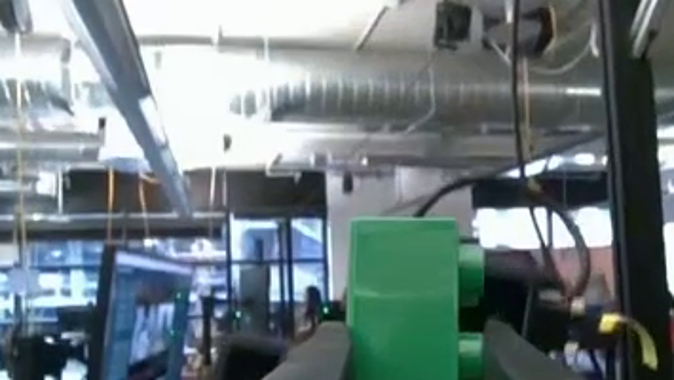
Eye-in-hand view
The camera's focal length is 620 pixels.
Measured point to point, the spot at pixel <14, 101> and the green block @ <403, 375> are 14.6 feet apart.
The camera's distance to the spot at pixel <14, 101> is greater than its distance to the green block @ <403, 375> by 12.8 feet.
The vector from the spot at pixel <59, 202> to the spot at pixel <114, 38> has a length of 10.3 feet.
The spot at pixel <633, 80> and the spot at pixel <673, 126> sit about 13.8 feet from each other.
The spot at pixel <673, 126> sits 13.9 feet from the camera.
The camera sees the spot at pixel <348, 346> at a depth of 0.3 feet.
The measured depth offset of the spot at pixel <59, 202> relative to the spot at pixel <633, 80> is 15.0 feet.
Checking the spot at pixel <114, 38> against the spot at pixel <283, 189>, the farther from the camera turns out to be the spot at pixel <283, 189>.
